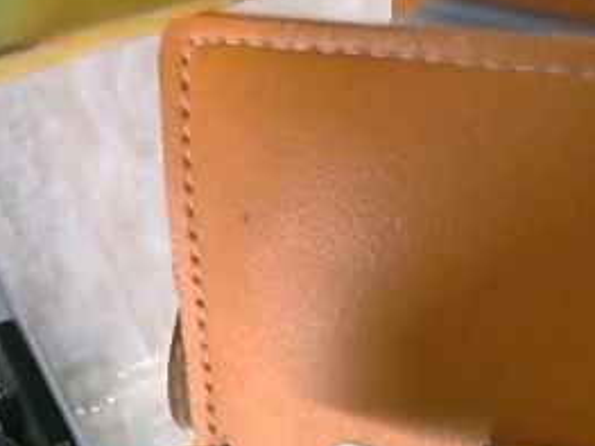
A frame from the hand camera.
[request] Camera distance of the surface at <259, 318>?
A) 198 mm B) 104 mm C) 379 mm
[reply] B
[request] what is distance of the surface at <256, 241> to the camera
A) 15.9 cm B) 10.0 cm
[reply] B
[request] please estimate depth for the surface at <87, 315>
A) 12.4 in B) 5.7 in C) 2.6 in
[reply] A
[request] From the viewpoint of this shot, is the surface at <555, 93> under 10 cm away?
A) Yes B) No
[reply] A
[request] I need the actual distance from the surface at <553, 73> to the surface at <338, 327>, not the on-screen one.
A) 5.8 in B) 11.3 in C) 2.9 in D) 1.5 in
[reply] D
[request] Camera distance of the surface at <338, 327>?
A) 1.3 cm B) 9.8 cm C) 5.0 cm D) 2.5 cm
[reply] B
